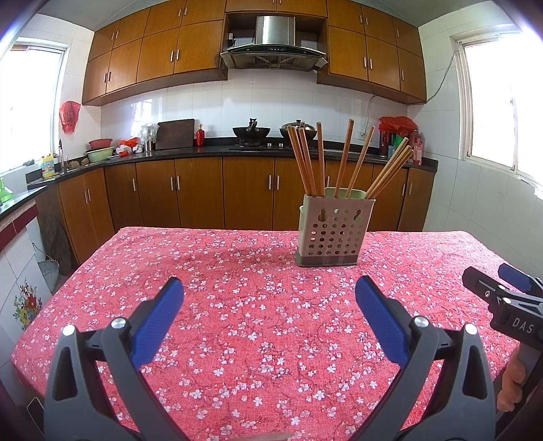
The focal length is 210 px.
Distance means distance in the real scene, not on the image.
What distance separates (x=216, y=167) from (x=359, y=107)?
159.6 centimetres

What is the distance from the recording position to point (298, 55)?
128.1cm

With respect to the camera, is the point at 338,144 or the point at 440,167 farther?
the point at 338,144

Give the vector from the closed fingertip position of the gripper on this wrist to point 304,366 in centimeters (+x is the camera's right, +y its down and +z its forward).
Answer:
(4.0, 13.4, 6.6)

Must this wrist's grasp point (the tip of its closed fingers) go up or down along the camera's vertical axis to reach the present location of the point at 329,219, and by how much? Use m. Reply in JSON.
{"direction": "up", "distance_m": 0.038}

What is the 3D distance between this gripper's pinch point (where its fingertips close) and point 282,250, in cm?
31.8

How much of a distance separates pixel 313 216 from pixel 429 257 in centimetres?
35.3

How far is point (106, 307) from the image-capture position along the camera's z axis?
0.768 feet

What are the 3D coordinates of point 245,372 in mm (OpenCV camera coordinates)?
(-28, 169, 188)

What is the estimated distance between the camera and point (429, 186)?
1559 millimetres

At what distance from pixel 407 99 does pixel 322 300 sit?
2.338m

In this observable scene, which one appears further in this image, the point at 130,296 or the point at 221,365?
the point at 130,296

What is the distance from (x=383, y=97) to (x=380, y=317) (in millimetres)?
2510

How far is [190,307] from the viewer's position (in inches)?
10.80

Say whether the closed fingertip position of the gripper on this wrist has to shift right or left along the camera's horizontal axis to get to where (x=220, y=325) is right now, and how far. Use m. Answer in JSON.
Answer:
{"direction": "left", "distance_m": 0.068}

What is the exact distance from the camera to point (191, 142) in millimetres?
1830

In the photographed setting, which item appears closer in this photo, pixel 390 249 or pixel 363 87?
pixel 390 249

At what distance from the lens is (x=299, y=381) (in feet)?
0.584

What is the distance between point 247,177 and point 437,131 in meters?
1.867

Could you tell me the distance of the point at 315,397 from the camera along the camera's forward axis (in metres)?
0.158

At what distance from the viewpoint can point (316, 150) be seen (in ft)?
5.522

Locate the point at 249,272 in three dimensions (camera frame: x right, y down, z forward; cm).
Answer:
(-3.8, 9.3, 36.8)

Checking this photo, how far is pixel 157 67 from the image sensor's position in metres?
1.266

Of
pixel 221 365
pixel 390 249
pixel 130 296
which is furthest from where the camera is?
pixel 390 249

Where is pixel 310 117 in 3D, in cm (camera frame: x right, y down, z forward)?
(39.9, -103.2, 186.2)

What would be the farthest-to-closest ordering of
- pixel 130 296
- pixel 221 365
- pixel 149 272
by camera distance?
pixel 149 272
pixel 130 296
pixel 221 365

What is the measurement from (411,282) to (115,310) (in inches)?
20.84
